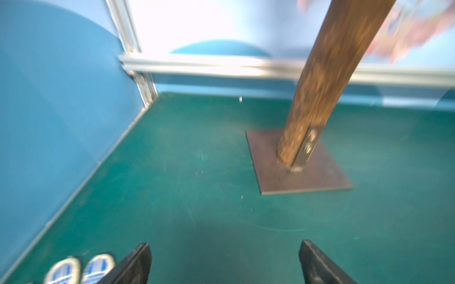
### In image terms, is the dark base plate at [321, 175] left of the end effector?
no

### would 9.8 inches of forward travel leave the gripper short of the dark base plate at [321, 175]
no

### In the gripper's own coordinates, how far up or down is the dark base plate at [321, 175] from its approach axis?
2.0 inches down

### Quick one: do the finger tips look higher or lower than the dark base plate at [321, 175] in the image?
lower

